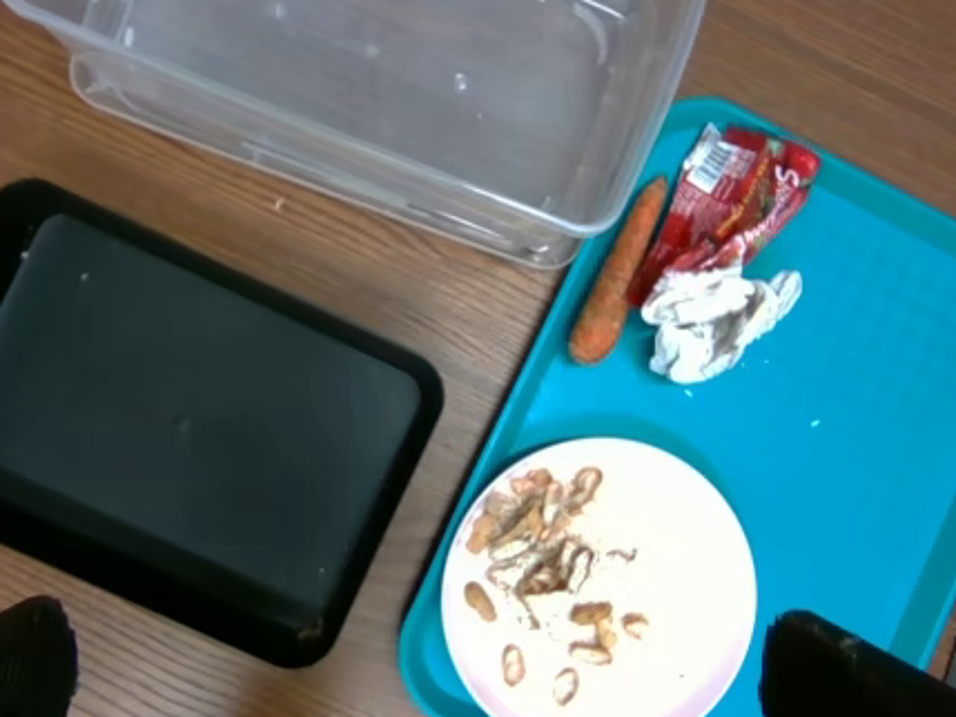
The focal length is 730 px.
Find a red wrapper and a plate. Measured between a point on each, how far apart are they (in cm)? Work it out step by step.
Red wrapper: at (747, 172), depth: about 43.7 cm
Plate: at (645, 695), depth: about 43.4 cm
Difference in the image plane: about 32.2 cm
Depth difference = 43.7 - 43.4 = 0.3 cm
Straight-line distance = sqrt(difference in the image plane^2 + depth difference^2) = sqrt(32.2^2 + 0.3^2) = 32.2 cm
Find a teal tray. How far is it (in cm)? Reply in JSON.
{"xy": [856, 435], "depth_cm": 45.3}
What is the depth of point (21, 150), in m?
0.425
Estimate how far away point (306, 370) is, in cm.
43.0
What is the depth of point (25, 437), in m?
0.418
